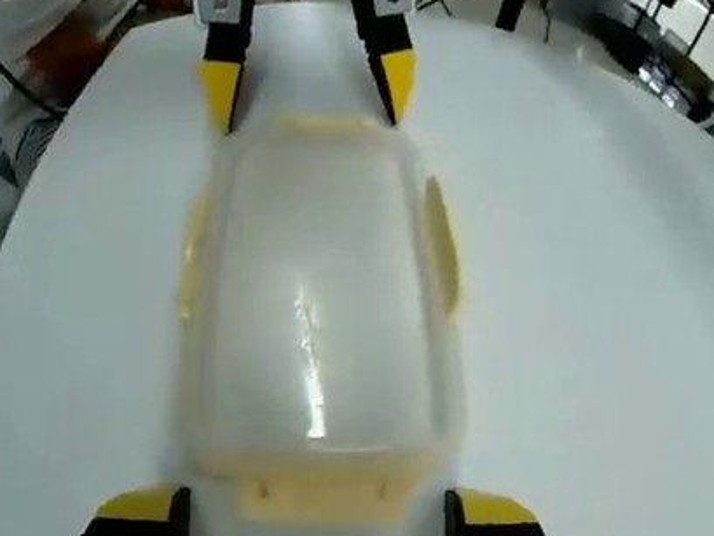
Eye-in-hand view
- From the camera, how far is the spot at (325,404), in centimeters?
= 13.2
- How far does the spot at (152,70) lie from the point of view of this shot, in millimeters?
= 247
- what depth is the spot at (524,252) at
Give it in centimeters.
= 18.4
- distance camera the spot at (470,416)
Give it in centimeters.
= 13.6
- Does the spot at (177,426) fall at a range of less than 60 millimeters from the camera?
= no
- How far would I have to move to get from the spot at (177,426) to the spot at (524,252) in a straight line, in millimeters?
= 184
